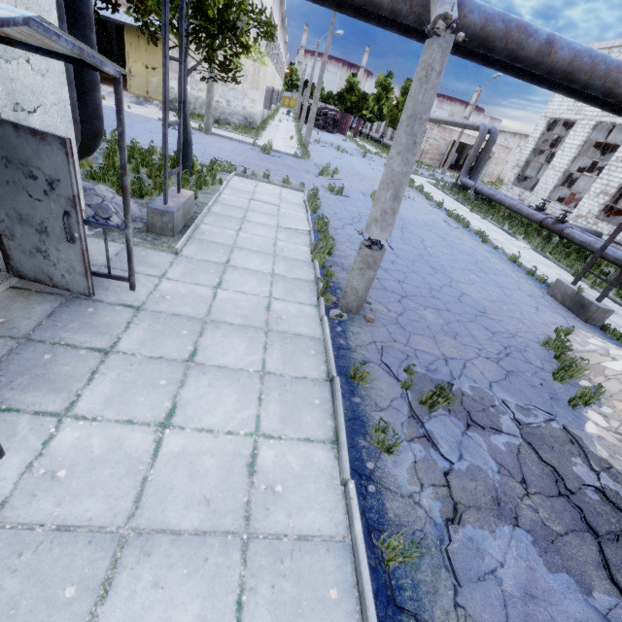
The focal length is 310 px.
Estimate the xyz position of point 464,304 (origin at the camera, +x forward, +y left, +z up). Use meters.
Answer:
(8.15, -4.01, 0.17)

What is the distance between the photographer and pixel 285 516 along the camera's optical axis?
3.01 m

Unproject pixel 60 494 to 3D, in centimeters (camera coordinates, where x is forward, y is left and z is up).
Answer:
(271, 218, -159)

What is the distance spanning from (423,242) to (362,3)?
7946 millimetres

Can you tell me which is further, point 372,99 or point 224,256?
point 372,99

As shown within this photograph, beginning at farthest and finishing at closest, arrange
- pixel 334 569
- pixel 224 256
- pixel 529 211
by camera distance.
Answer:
pixel 529 211, pixel 224 256, pixel 334 569

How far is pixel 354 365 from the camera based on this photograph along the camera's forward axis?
4.62 m

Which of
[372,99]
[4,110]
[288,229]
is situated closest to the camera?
[4,110]

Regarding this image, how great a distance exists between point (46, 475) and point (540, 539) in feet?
16.6

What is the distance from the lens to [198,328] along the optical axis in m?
4.87

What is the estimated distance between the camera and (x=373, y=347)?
5609 mm

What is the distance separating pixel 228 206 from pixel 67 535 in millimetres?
8848

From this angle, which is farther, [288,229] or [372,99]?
[372,99]

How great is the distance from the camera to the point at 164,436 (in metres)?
3.34

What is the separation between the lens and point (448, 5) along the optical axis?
4.42 metres

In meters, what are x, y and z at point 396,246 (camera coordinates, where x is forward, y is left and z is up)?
(10.70, -2.93, 2.22)

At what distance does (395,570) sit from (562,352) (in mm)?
6222

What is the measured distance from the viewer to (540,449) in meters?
4.54

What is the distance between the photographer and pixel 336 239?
976cm

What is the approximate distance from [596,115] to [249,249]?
26.9 m

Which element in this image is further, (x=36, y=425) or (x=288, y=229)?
(x=288, y=229)

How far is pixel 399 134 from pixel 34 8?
5308 millimetres

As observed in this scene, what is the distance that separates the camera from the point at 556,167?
23.0 meters
